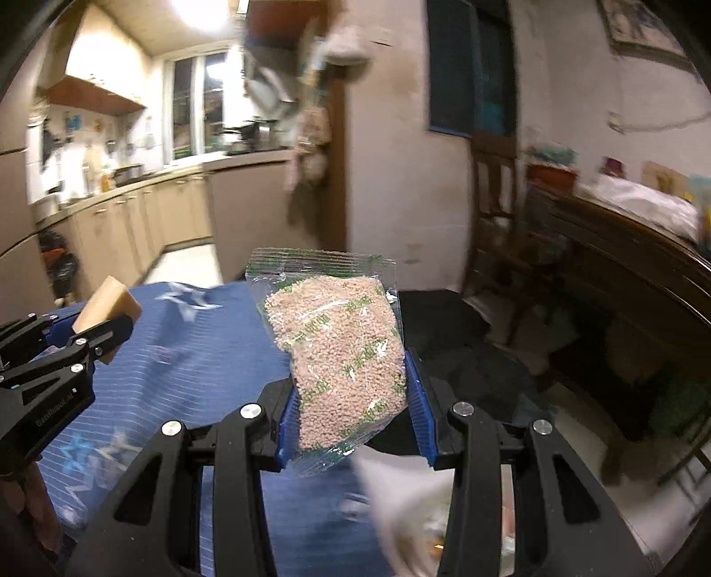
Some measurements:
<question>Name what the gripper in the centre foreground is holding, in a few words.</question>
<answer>a clear bag of pale pinkish pellets</answer>
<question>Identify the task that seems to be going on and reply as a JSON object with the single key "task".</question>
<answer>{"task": "moving a clear bag of small pellets with a gripper, possibly to put it in the white container below"}</answer>
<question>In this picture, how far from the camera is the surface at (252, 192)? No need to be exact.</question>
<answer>110 cm</answer>
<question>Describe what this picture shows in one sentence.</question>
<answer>A black gripper with blue pads holds a clear plastic bag of small pale pellets in front of a blue star-patterned cloth, with another gripper holding a yellowish block at the left and a kitchen and dark wooden furniture in the background.</answer>
